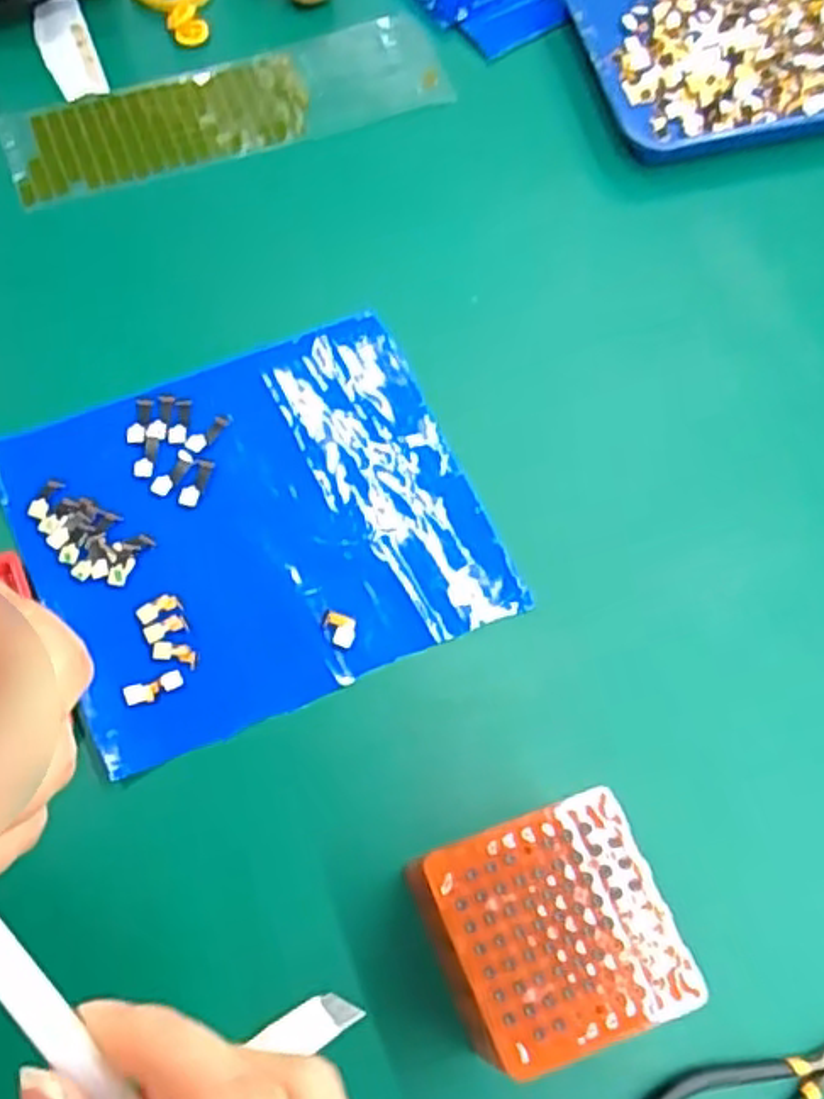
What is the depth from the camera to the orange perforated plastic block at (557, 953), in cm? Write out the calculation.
Edge pixels: (505, 822), (604, 1049)
Physical size across the view ≈ 10.5 cm
Apparent size = √((604 − 505)² + (1049 − 822)²) = 248 px
Focal length ≈ 960 px
Distance from the camera = focal length × physical size / apparent size = 960 × 10.5 / 248 = 40.6 cm
